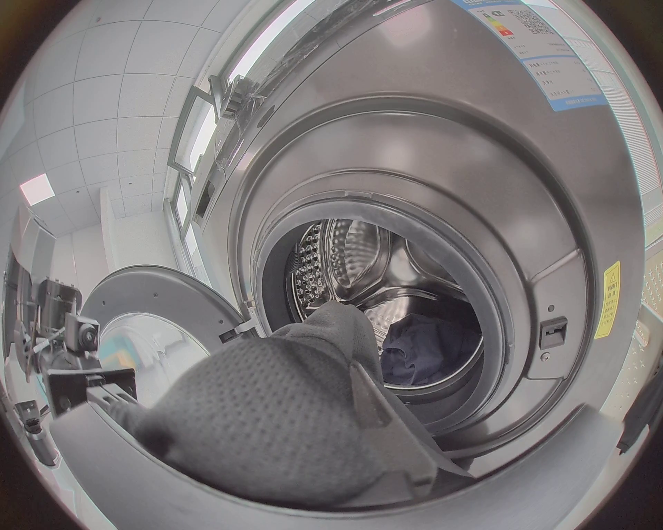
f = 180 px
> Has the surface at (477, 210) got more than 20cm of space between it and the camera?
No.
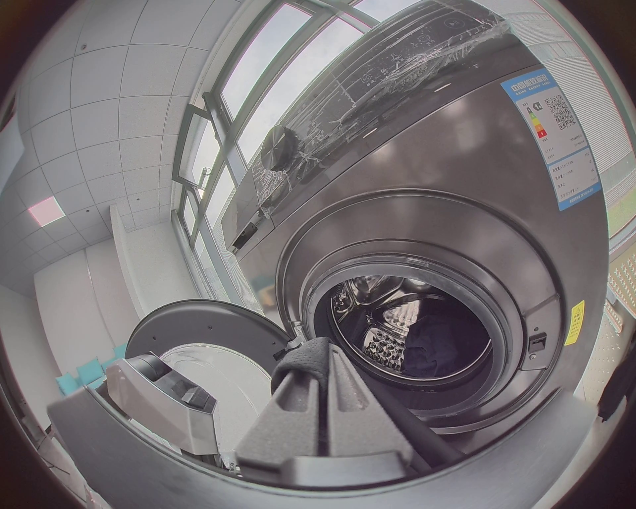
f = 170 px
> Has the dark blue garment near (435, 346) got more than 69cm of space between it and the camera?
No.
